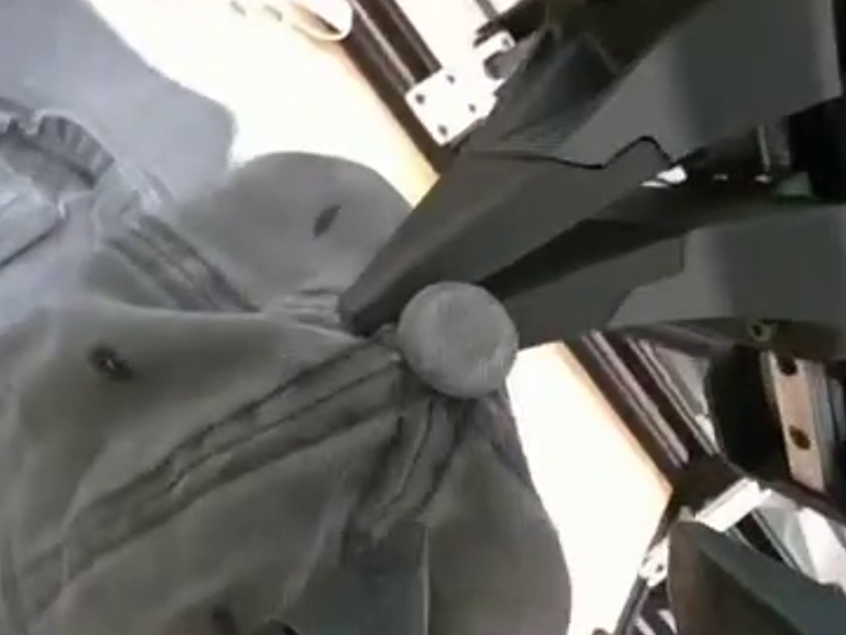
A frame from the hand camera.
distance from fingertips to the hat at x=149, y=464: 6cm
